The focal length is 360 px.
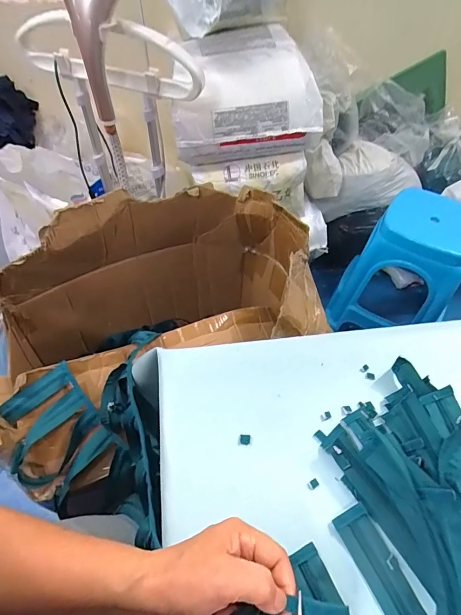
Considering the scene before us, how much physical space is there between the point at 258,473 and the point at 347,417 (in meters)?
0.117

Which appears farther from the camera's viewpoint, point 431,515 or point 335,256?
point 335,256

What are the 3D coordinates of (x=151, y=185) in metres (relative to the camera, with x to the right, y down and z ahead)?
(-0.292, -0.449, 1.334)

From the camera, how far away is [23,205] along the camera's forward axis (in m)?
0.949

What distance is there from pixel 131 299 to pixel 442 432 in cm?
76.0

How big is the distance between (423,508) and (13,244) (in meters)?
1.250

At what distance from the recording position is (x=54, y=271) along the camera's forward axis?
0.773 metres

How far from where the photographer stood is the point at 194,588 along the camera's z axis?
0.783 ft

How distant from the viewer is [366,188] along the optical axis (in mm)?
1229

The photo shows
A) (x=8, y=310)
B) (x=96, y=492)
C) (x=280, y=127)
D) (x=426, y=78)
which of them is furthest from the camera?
(x=426, y=78)

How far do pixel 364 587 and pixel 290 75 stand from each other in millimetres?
990

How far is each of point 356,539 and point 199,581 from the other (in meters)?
0.164

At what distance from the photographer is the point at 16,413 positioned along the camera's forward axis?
54.9 centimetres

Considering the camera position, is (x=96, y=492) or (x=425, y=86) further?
(x=425, y=86)

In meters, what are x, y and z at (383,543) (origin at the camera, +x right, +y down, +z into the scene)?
(0.138, 0.212, 0.327)

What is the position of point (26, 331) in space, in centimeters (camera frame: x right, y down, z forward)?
(-44.6, 5.3, 79.5)

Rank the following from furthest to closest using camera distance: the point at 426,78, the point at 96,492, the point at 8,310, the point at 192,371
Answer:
the point at 426,78 → the point at 8,310 → the point at 96,492 → the point at 192,371

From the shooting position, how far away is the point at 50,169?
41.25 inches

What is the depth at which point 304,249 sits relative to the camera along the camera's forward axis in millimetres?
703

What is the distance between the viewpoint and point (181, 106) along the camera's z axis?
830 millimetres

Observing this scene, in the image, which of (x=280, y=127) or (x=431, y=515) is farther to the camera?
(x=280, y=127)

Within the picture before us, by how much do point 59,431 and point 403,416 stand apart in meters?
0.496

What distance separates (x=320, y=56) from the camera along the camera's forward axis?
1.123 metres
